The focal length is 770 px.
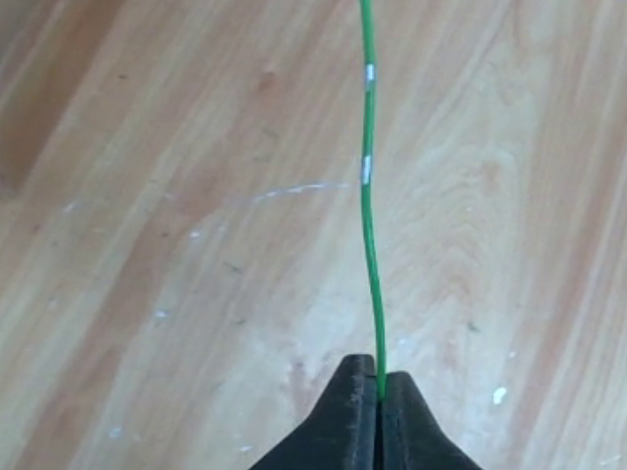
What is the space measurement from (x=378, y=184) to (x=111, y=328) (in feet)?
0.35

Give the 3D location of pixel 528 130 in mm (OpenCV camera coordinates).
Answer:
(86, -41, 303)

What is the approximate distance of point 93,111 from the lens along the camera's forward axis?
272 mm

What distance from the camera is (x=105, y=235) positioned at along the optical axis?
259 millimetres

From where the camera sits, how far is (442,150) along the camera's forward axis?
11.55 inches

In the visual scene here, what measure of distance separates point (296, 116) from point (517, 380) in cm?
12.5

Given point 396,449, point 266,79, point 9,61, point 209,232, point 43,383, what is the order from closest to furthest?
point 396,449 → point 9,61 → point 43,383 → point 209,232 → point 266,79

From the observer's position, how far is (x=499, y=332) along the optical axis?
0.28 m

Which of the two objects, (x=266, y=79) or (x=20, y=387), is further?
(x=266, y=79)

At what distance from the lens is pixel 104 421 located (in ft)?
0.79

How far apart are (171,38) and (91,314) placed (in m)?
0.10

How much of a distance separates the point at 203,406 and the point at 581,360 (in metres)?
0.14

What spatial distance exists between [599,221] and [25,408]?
0.22 metres

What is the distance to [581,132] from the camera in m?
0.31

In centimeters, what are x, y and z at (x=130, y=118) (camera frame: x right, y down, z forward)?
(-6.2, -3.9, 27.4)

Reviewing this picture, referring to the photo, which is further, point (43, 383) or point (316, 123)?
point (316, 123)

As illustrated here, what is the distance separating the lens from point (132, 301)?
25.5 centimetres

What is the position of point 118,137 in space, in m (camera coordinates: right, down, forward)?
(-0.065, -0.032, 0.271)

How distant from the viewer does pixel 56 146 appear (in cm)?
26.6

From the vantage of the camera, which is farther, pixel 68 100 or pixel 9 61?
pixel 68 100

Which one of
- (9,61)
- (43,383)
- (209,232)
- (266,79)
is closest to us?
(9,61)

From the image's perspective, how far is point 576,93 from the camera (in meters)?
0.31

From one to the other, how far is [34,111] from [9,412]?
0.09 m
